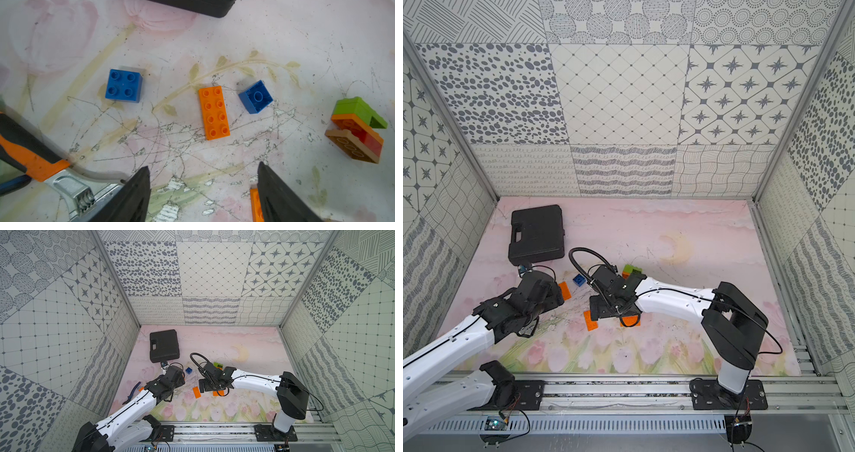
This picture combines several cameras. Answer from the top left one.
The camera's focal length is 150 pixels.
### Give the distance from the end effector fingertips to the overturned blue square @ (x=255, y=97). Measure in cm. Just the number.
13.9

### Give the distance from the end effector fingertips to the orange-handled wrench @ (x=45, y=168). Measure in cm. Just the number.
16.1

